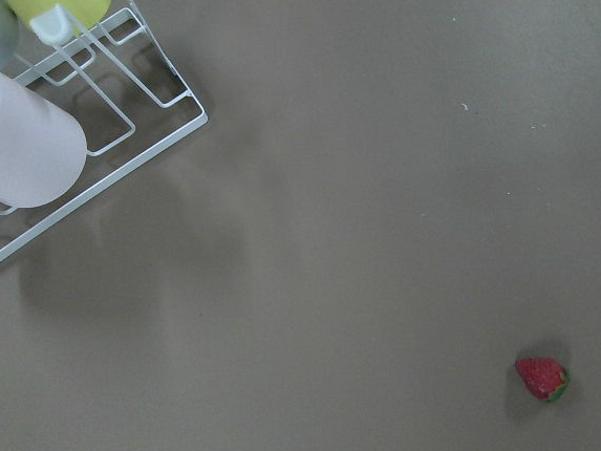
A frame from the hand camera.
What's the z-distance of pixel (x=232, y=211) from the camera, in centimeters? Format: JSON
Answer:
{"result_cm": 41}
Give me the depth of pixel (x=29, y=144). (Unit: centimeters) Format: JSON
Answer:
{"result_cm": 30}
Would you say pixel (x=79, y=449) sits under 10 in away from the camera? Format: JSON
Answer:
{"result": false}
